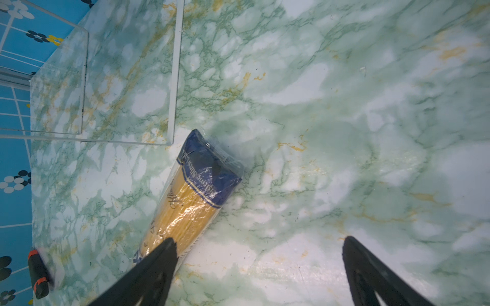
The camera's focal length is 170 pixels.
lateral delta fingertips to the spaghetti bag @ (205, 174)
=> left 0.042 m
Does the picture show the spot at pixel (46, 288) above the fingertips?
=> no
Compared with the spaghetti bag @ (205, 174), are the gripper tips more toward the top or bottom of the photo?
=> bottom
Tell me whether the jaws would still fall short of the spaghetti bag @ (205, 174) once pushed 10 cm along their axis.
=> no
